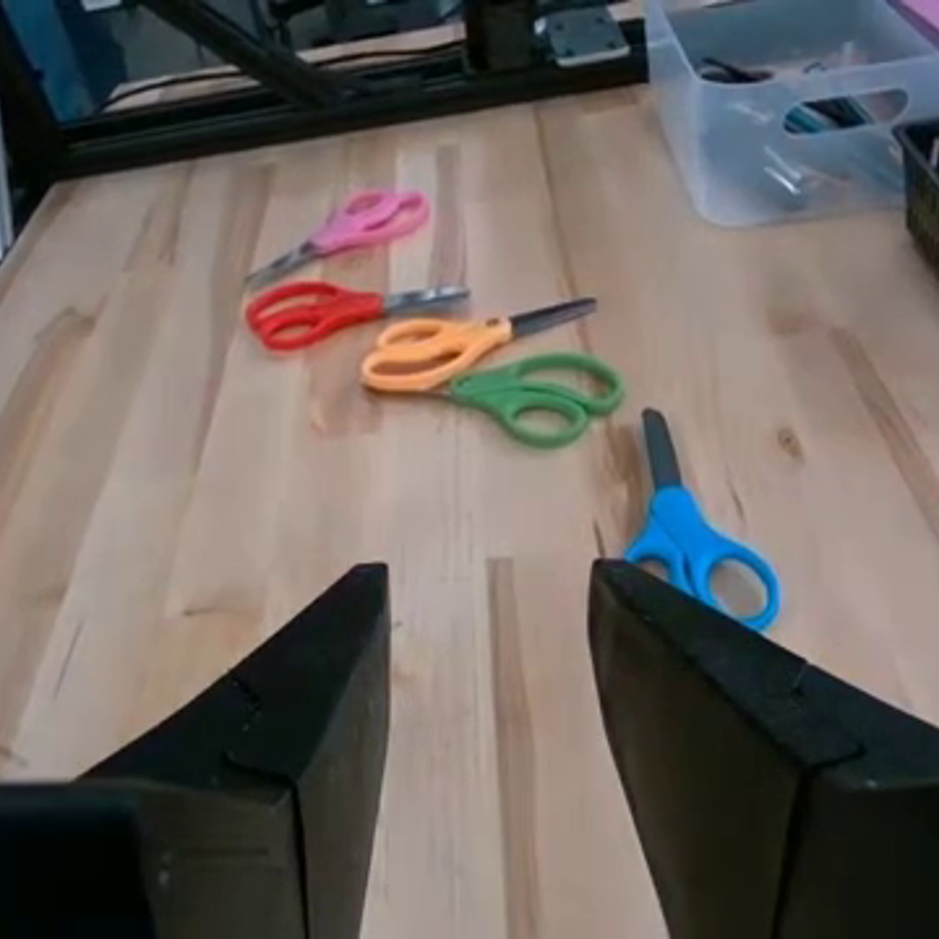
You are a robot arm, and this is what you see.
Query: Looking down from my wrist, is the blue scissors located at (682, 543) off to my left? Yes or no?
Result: No
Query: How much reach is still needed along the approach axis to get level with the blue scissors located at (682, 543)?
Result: Looks like 0.191 m.
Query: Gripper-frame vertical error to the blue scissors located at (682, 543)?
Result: It's 0.084 m down.
